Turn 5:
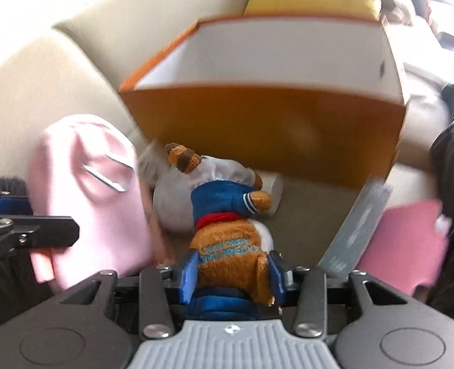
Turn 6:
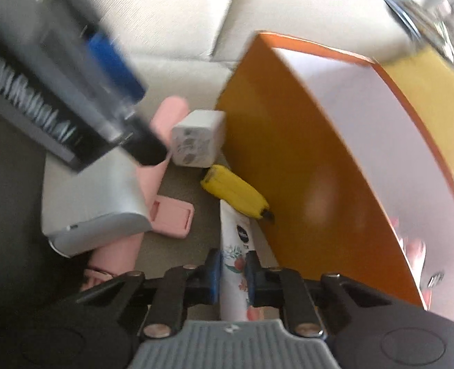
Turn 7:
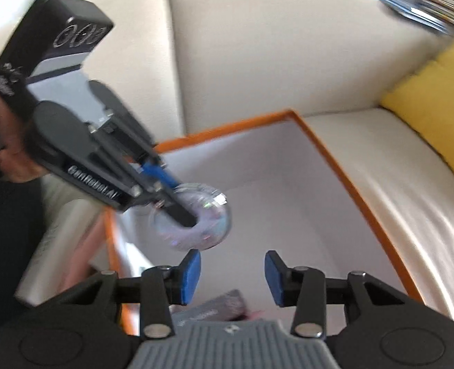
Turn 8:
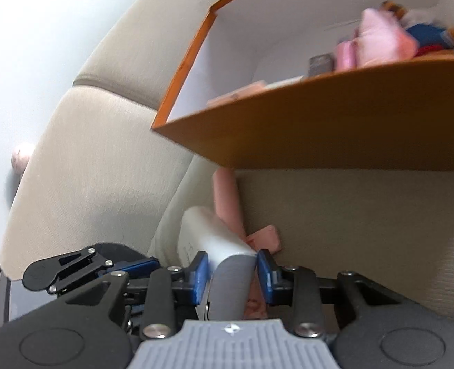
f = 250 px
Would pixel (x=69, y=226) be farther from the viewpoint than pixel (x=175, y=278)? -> Yes.
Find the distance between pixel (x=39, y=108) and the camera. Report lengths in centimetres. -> 55.4
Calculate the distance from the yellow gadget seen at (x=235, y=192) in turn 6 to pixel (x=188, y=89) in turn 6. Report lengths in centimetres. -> 18.1
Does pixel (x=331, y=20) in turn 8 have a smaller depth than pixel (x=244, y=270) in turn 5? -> No.
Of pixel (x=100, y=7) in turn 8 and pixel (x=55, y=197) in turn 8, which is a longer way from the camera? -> pixel (x=100, y=7) in turn 8
